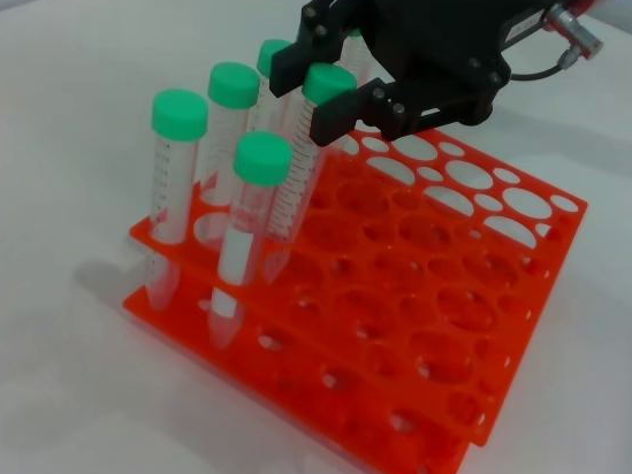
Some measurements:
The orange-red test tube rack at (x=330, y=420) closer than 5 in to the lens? nope
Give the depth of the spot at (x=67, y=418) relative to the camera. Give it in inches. 11.2
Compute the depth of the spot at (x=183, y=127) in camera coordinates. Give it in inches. 10.3
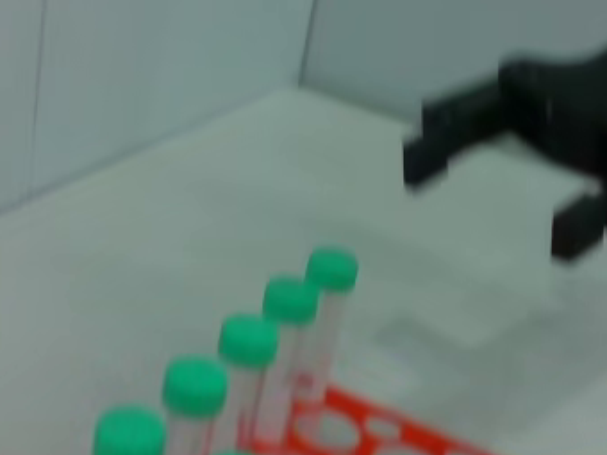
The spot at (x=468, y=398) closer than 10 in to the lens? nope
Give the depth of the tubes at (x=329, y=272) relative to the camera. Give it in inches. 17.0
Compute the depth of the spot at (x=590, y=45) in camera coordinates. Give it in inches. 35.9
